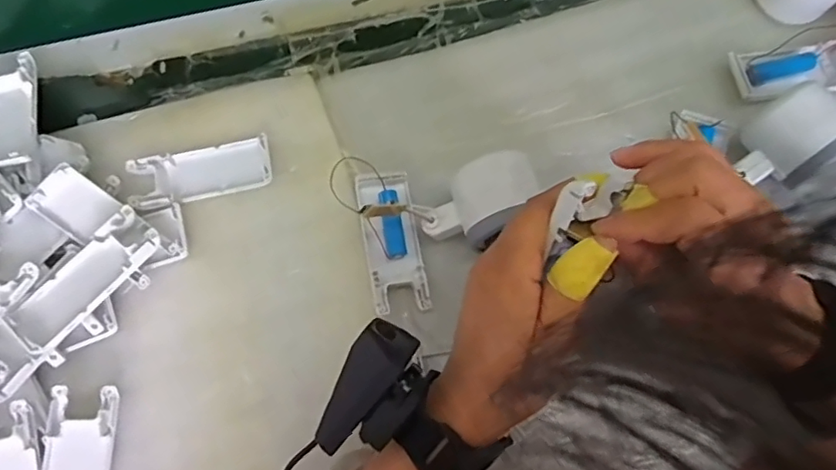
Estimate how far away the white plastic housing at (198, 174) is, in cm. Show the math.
Endpoints: (129, 198), (272, 169)
True span ≈ 10.9 cm
Span in the image = √((272 - 129)² + (198 - 169)²) = 146 px
Focal length ≈ 560 px
Depth = focal length × true span / span in the image = 560 × 10.9 / 146 = 41.8 cm
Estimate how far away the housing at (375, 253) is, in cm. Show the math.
Endpoints: (360, 174), (386, 315)
True span ≈ 10.3 cm
Span in the image = √((386 - 360)² + (315 - 174)²) = 143 px
Depth = focal length × true span / span in the image = 560 × 10.3 / 143 = 40.3 cm
